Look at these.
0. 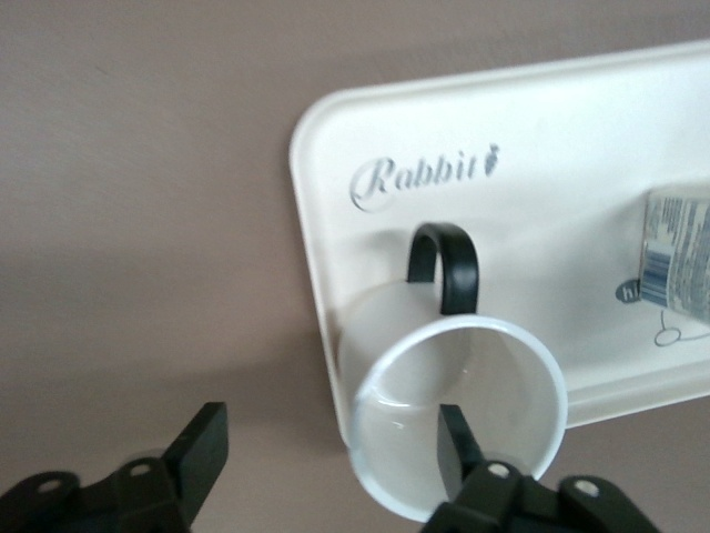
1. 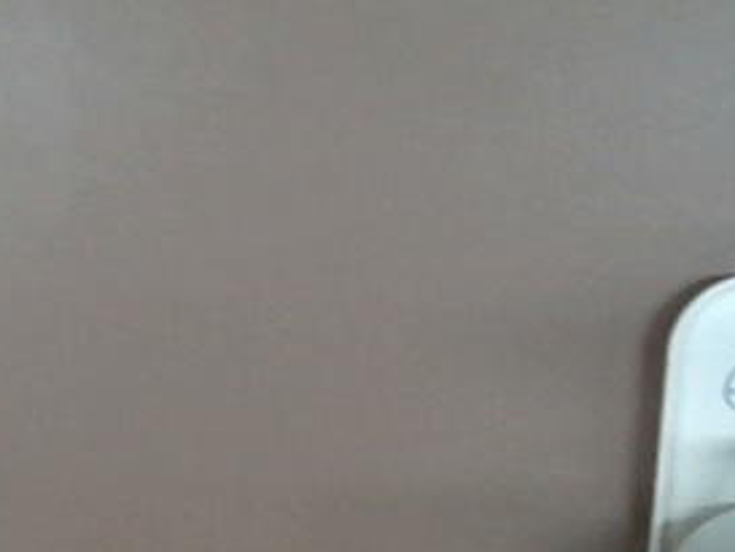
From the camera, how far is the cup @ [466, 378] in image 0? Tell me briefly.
Somewhere near 26.2 centimetres.
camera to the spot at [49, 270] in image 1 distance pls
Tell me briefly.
Somewhere near 47.1 centimetres.
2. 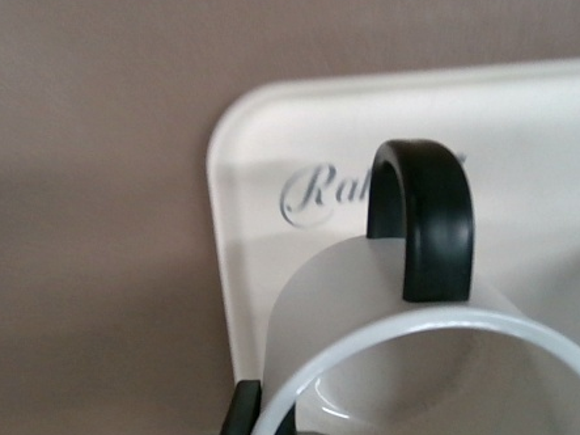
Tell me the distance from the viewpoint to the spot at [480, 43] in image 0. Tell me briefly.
Approximately 23.1 centimetres.
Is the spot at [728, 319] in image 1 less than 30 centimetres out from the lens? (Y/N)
N
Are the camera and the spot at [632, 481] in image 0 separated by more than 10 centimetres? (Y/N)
Y
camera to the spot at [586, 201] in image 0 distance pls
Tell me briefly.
Close to 25.6 centimetres.
